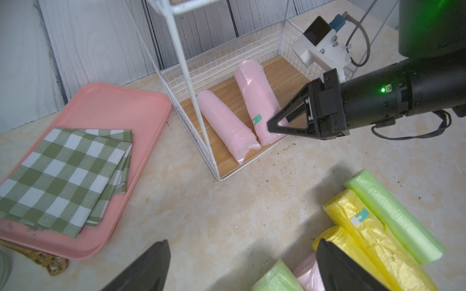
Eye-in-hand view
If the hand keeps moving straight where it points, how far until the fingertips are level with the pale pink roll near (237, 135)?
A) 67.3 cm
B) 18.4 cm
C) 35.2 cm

B

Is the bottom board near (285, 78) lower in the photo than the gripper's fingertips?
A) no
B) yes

A

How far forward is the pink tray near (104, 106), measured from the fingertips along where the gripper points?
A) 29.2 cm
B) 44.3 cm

A

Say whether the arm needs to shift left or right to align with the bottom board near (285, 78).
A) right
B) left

A

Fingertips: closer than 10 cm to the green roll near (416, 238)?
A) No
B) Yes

A

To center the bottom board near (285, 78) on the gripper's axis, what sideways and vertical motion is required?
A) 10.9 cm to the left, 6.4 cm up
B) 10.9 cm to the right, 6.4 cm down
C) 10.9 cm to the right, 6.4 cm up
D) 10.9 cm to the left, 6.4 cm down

C

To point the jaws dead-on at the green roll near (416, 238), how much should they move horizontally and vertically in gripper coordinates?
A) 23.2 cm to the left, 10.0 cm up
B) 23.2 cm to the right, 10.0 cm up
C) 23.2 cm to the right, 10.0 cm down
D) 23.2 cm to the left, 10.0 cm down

C

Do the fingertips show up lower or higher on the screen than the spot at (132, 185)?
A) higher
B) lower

B

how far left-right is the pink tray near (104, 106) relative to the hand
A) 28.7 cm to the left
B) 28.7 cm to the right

A

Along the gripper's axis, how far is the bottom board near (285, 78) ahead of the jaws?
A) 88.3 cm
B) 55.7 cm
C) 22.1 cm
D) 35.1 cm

D

